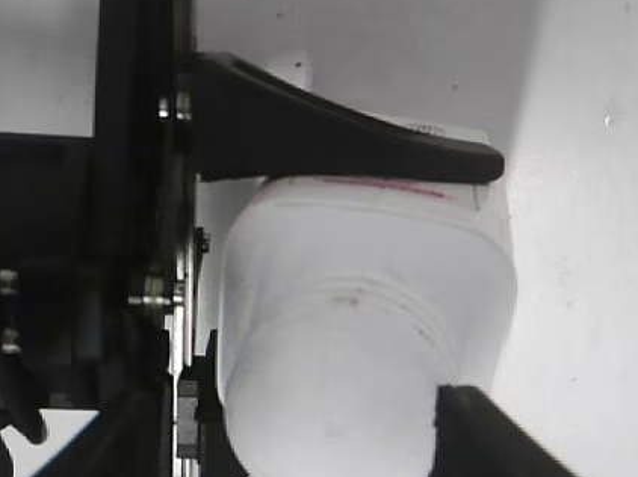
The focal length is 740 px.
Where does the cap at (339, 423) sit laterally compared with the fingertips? Right 0.7 centimetres
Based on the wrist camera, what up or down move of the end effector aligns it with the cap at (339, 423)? Up 0.3 centimetres
